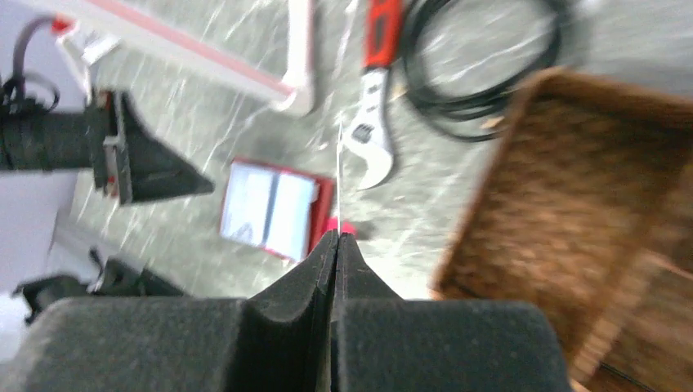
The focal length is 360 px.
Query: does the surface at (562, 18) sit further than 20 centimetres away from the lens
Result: Yes.
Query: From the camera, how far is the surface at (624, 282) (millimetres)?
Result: 256 millimetres.
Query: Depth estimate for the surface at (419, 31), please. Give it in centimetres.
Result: 35.2 centimetres.
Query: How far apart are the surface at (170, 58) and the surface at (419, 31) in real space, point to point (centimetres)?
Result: 23.0 centimetres.
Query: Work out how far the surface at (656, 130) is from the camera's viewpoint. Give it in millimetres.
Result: 267 millimetres.
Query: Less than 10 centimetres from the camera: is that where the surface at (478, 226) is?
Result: No.
